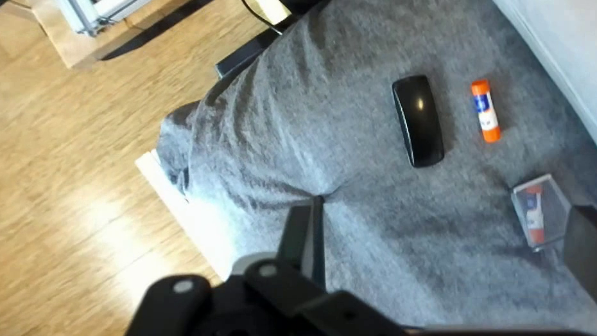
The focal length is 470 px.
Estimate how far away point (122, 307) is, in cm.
147.6
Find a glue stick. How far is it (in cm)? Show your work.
Position in the image: (481, 90)
Opposite edges: (478, 80), (493, 142)
Size in pixels = √((493 - 478)² + (142 - 80)²) = 64 px
True size ≈ 10.8 cm
Distance from the camera = focal length × true size / size in pixels = 470 × 10.8 / 64 = 79.3 cm
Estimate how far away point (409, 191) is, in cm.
84.5
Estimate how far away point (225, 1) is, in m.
1.34
